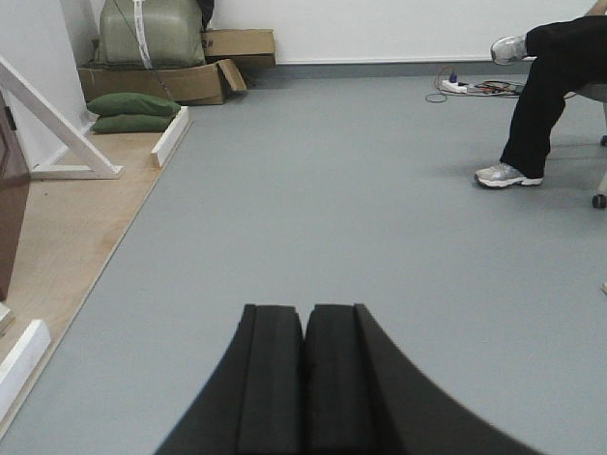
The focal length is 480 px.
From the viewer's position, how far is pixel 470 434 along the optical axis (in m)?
0.084

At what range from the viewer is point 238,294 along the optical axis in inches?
59.68

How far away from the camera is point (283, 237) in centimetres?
177.8

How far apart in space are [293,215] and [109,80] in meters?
1.809

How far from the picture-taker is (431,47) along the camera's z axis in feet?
11.208

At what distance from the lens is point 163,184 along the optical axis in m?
2.155

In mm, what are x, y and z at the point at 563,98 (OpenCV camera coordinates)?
(1016, -509, 1877)

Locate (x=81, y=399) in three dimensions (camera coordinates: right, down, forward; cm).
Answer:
(-54.3, 42.2, 120.0)

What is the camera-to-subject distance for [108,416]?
116.0 centimetres

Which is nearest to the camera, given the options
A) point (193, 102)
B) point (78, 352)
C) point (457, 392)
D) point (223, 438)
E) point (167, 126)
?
point (223, 438)

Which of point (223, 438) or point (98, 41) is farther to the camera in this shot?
point (98, 41)

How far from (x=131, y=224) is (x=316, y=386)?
1.888 m

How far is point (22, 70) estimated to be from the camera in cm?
211.4

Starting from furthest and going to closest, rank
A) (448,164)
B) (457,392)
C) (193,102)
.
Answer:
(193,102), (448,164), (457,392)

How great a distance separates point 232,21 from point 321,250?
230.5 centimetres

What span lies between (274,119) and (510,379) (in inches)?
79.39

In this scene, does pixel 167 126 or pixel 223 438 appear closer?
pixel 223 438

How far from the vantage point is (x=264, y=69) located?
3.537m

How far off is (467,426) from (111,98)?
2836mm

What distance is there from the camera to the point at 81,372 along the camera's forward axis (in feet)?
4.171

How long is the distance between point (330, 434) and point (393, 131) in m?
2.631

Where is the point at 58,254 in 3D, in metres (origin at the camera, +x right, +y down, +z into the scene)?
(-0.858, 0.094, 1.699)

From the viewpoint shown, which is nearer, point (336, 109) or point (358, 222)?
point (358, 222)
